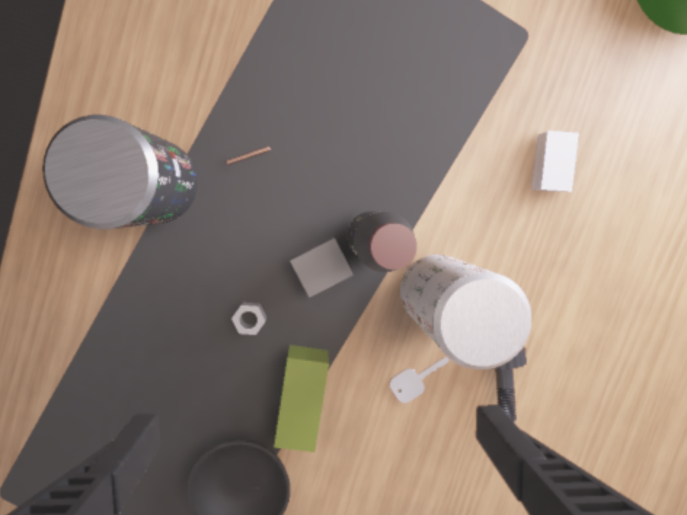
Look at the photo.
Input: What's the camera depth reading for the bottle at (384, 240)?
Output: 29.1 cm
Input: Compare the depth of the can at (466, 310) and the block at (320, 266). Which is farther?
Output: the block
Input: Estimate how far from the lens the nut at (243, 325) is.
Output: 40.2 cm
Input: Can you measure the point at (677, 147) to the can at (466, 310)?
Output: 29.0 cm
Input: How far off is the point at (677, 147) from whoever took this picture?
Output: 41.9 cm
